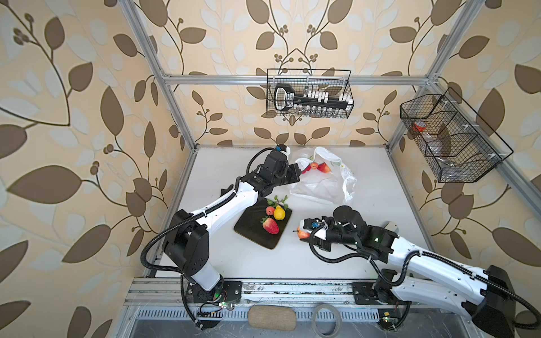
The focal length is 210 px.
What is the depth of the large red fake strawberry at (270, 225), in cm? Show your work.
Edges: (262, 217), (278, 233)
True size ≈ 9.4 cm
Size in the image = √((278 - 262)² + (233 - 217)²) = 23 px
Distance = focal length × true size / size in the image = 210 × 9.4 / 23 = 85.8 cm
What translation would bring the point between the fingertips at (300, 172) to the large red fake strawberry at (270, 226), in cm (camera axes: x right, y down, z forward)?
-12.0, 22.7, 4.3
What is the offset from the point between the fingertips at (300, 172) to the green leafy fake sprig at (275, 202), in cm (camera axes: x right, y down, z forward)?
-10.3, 14.6, 13.9
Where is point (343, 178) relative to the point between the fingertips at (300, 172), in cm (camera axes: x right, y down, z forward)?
15.3, 2.2, -5.1
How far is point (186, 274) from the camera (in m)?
0.447
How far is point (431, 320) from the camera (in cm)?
69.9
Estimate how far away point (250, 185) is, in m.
0.585
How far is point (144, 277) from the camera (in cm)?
83.9
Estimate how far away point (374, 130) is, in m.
1.180
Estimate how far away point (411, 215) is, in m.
0.958
